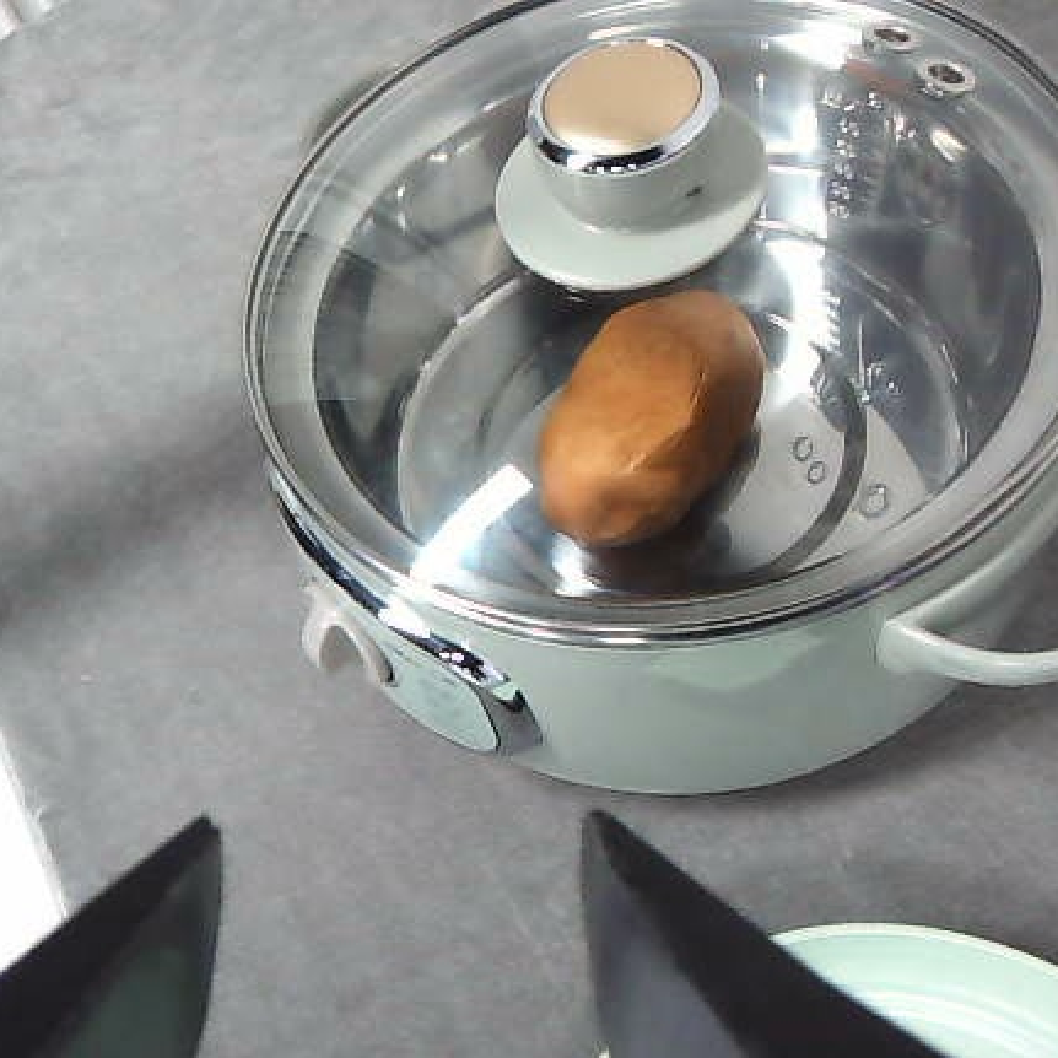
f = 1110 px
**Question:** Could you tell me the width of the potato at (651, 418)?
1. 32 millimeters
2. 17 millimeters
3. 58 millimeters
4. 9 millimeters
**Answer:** 3. 58 millimeters

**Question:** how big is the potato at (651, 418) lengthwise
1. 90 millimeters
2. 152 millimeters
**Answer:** 1. 90 millimeters

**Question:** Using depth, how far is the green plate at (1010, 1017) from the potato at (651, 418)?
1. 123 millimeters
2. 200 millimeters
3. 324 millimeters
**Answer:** 2. 200 millimeters

